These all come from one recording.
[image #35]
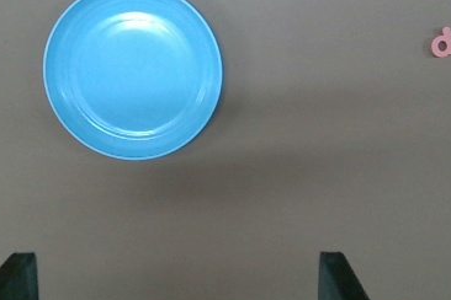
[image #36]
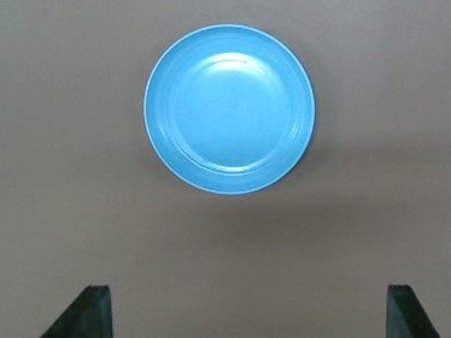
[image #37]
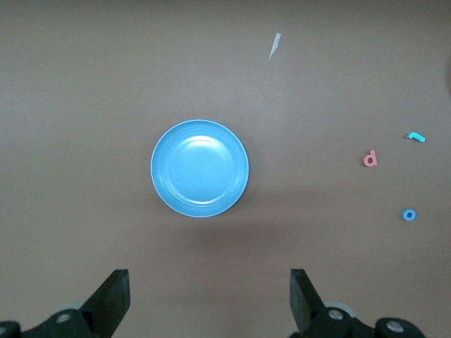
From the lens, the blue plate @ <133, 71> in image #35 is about 0.544 m away.
